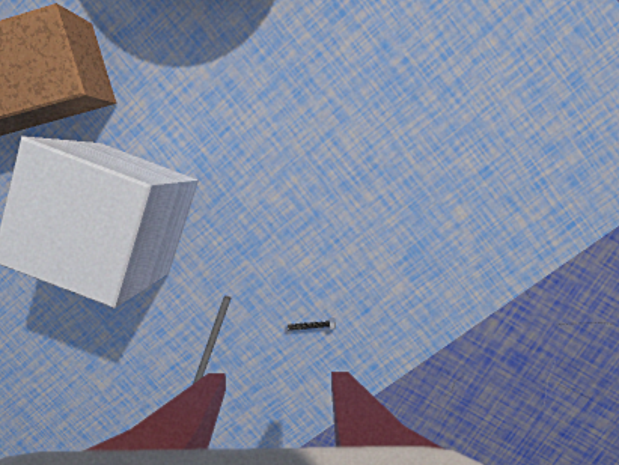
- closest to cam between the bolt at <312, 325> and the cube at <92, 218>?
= cube
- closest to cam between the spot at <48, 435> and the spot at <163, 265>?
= spot at <163, 265>
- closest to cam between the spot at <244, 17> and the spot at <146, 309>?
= spot at <244, 17>
